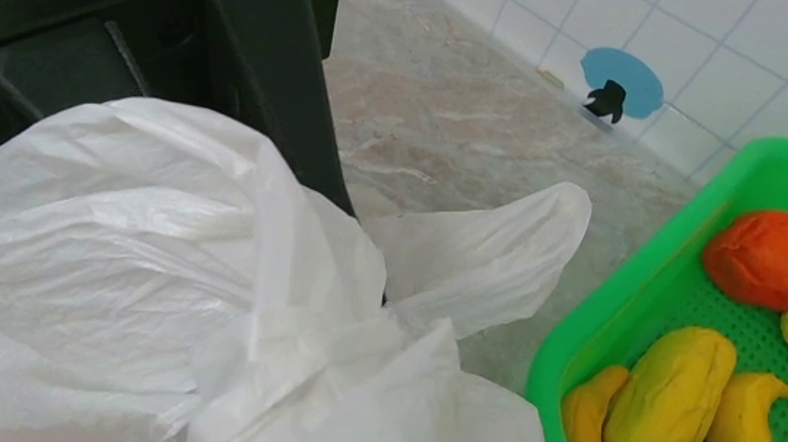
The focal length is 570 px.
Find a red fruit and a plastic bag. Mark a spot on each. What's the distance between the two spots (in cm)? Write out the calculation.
Red fruit: pixel (761, 260), depth ≈ 40.2 cm
Plastic bag: pixel (140, 331), depth ≈ 9.6 cm
Difference in the image plane ≈ 32.8 cm
Depth difference = 40.2 - 9.6 = 30.6 cm
Total distance = √(difference in the image plane² + depth difference²) = √(32.8² + 30.6²) = 44.9 cm
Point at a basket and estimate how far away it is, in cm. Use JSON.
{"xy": [666, 270], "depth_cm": 36.3}
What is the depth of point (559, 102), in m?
0.579
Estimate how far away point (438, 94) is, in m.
0.555
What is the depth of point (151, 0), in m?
0.108
